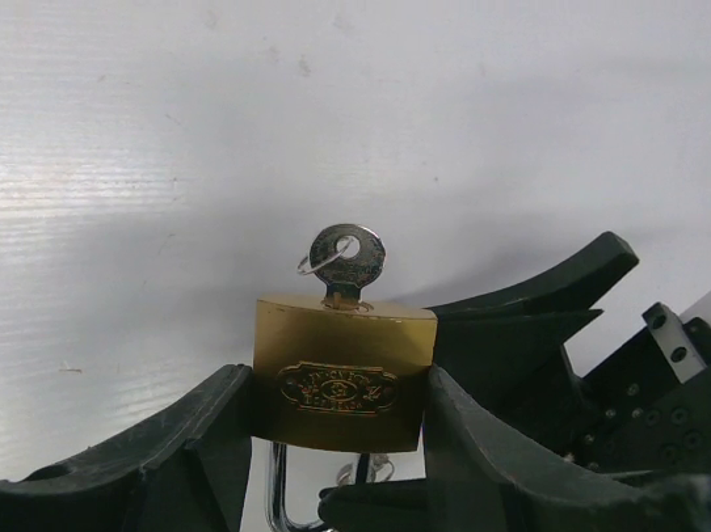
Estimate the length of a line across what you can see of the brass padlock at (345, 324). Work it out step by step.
Physical span: about 5.8 cm
Endpoints: (336, 449), (353, 226)
Span in the image = sqrt((353 - 336)^2 + (449 - 226)^2) = 224 px
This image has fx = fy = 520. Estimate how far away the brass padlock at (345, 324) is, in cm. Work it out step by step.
Depth = focal length * physical span / span in the image = 520 * 5.8 / 224 = 13.5 cm
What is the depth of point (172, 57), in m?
0.226
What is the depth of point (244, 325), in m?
0.258
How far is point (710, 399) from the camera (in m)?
0.154
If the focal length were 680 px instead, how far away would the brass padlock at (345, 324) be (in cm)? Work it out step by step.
Depth = focal length * physical span / span in the image = 680 * 5.8 / 224 = 17.6 cm
